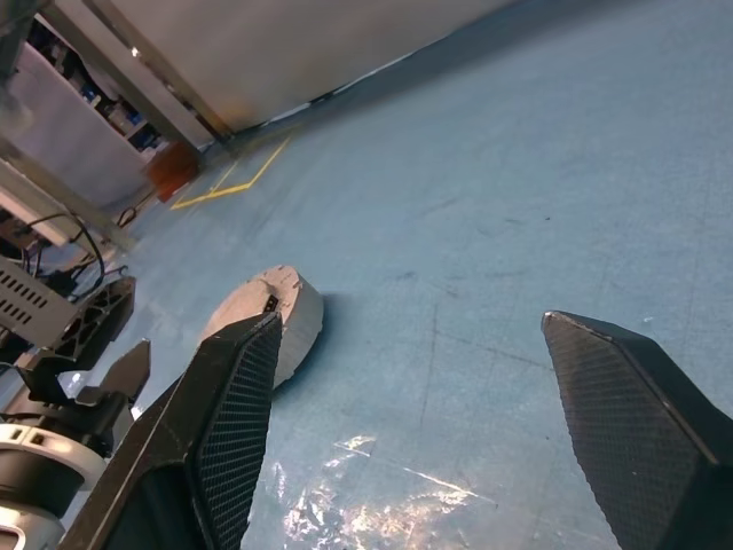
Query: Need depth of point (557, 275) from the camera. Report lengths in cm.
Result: Point (557, 275) sits about 21.9cm away.
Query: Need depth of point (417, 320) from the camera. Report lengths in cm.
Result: Point (417, 320) sits about 25.8cm away.
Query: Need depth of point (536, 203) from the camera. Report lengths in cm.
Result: Point (536, 203) sits about 26.3cm away.
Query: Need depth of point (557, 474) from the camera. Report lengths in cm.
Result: Point (557, 474) sits about 16.1cm away.
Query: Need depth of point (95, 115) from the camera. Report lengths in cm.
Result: Point (95, 115) sits about 112.7cm away.
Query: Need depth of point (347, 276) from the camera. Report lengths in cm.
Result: Point (347, 276) sits about 33.3cm away.
